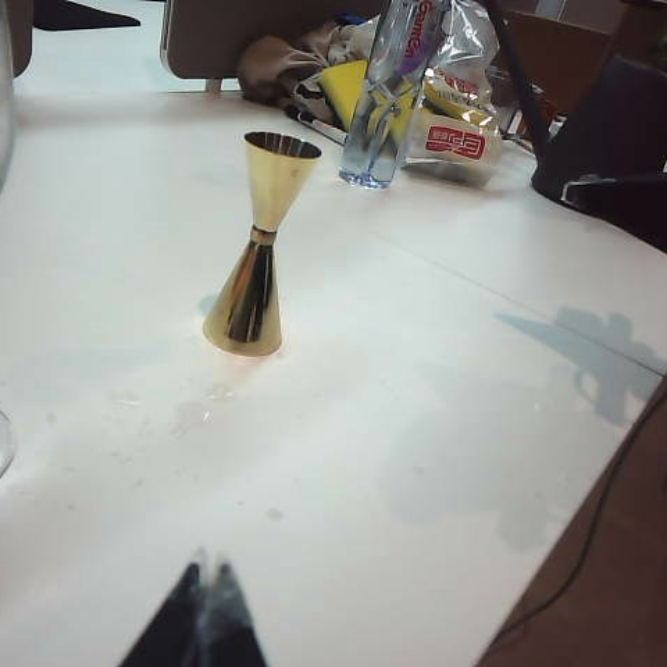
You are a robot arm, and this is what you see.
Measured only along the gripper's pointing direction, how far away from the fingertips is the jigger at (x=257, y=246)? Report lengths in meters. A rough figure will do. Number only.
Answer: 0.29
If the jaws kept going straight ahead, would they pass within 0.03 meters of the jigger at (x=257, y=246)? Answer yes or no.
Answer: No.
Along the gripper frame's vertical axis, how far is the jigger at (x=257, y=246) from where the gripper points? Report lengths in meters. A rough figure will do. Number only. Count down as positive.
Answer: 0.06
